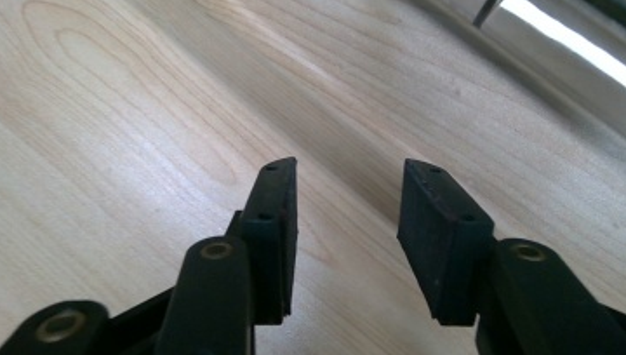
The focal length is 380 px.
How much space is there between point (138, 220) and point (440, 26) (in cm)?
14.3

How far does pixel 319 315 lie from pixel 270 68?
0.324 feet

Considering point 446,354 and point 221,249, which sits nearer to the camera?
point 221,249

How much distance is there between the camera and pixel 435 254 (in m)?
0.08

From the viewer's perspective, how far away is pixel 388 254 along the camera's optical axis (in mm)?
142

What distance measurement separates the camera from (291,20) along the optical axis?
15.2 centimetres

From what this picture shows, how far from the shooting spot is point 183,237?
0.15 metres

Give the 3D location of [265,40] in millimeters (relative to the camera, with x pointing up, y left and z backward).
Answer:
(55, 19, -153)

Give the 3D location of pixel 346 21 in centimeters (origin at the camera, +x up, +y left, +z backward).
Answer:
(6.2, -1.3, -14.9)

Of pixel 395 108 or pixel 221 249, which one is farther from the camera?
pixel 395 108

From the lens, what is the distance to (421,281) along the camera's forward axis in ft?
0.29

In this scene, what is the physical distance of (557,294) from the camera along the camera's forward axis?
2.34 inches

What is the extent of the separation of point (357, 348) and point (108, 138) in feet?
0.43

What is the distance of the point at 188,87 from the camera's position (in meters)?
0.15

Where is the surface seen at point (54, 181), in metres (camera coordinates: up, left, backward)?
(-0.002, 0.109, -0.160)

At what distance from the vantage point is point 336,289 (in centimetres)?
14.4

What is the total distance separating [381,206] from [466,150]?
38mm

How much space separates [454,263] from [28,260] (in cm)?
17.1

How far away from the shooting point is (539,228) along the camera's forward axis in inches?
5.36

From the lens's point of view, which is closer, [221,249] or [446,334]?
[221,249]
